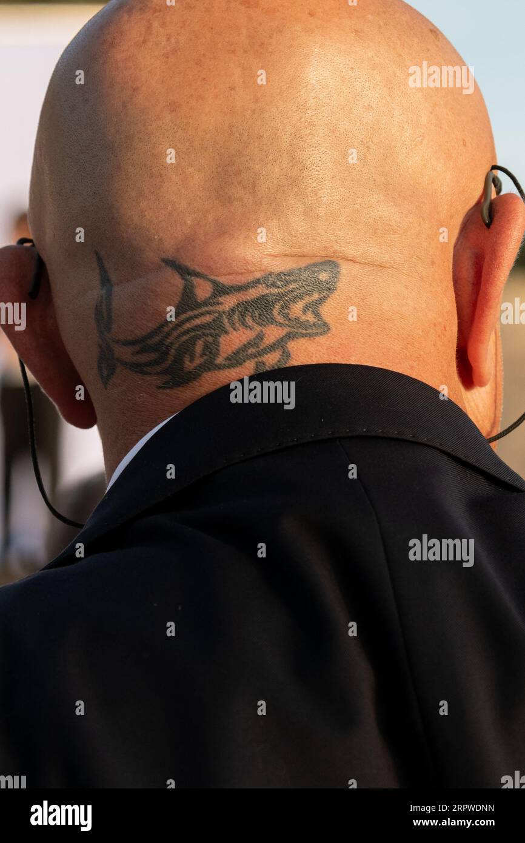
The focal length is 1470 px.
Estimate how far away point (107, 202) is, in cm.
49.5
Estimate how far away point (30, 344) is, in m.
0.555
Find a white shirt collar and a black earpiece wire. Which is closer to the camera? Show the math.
White shirt collar: pixel (136, 451), depth ~ 47.6 cm
Black earpiece wire: pixel (28, 396), depth ~ 57.7 cm
Comparison: 47.6 < 57.7
Closer to the camera: white shirt collar
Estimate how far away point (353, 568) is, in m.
0.409
